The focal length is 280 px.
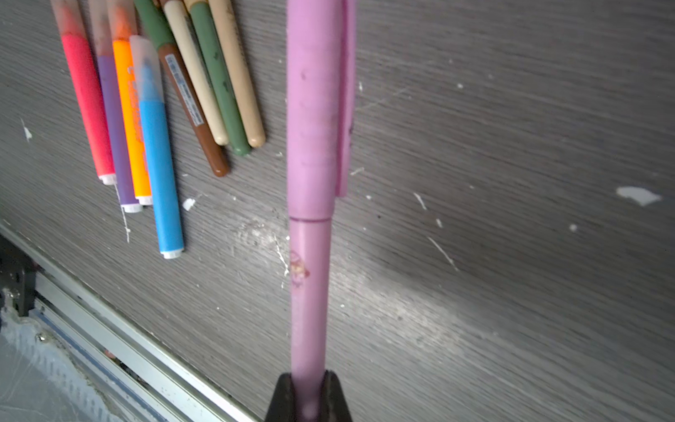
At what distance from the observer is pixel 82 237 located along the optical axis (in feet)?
0.73

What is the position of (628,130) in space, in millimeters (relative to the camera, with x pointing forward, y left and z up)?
(122, -110, 28)

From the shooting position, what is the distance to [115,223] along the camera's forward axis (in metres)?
0.21

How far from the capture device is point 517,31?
0.13 metres

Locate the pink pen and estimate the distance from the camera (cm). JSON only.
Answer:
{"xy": [310, 278], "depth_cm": 7.4}

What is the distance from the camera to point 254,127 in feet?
0.51

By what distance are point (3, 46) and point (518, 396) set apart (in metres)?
0.45

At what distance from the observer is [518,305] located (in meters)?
0.14

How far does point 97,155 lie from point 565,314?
0.29 meters

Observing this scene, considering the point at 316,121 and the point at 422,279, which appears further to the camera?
the point at 422,279

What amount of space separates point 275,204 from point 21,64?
263 mm

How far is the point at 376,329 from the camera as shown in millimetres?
158

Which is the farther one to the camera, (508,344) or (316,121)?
(508,344)

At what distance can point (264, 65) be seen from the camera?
0.16m

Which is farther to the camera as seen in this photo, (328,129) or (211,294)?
(211,294)

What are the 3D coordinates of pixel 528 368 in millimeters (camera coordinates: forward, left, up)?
(140, -89, -70)

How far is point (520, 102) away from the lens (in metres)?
0.13

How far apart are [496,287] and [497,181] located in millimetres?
47
